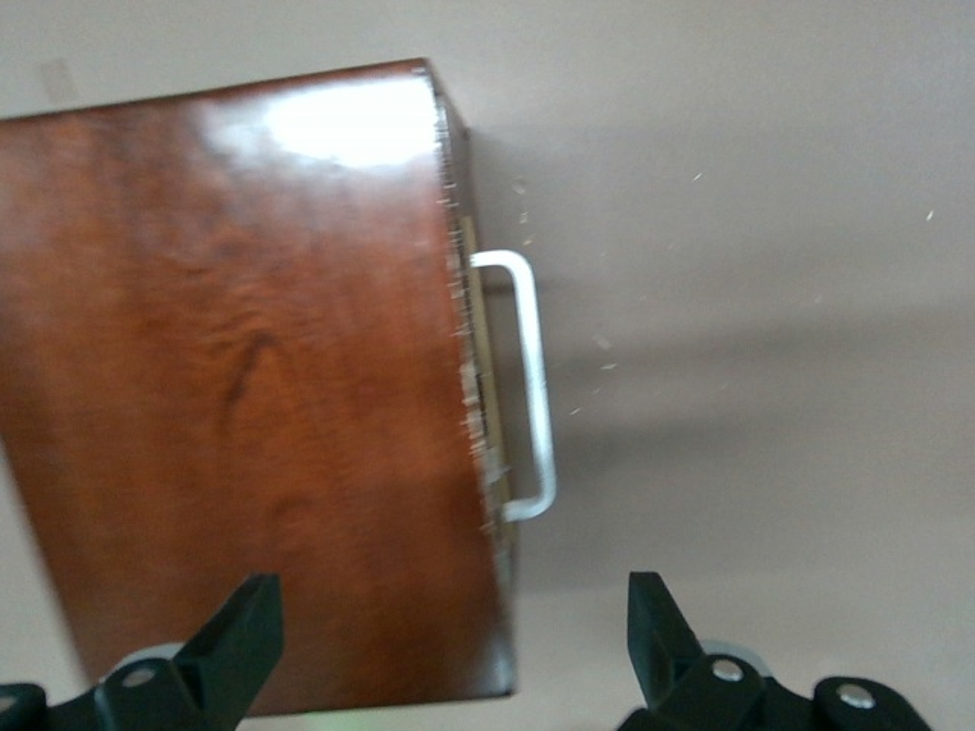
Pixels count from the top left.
Compute the lateral displacement of the handle at column 523, row 509 from the center of the fingertips. Measure in metres. -> Should be 0.029 m right.
How far is the handle at column 523, row 509 in front of your fingers, counting only the gripper's forward direction in metres? -> 0.202 m more.
